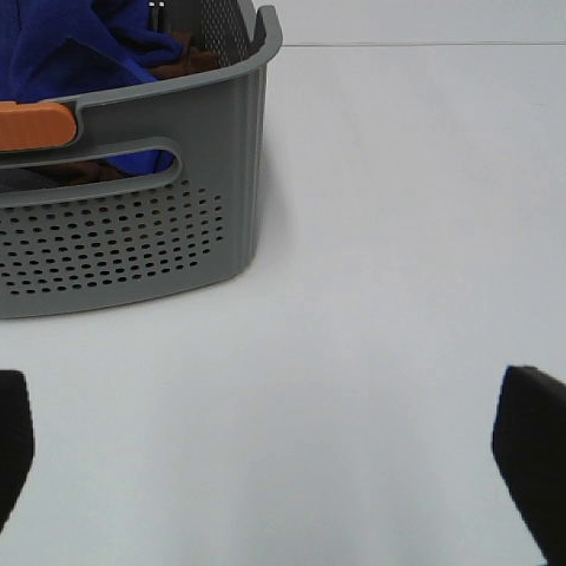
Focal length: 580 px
so is the deep blue towel at (34, 50) within 8in of the fingertips in a straight line or what?
A: No B: Yes
=> A: No
Judging by the photo, are the gripper fingertips left of the grey perforated basket at (116, 242) or right of it?
A: right B: left
=> A: right
To get to the grey perforated basket at (116, 242), does the deep blue towel at (34, 50) need to travel up or down in the frame?
A: down B: up
=> A: down
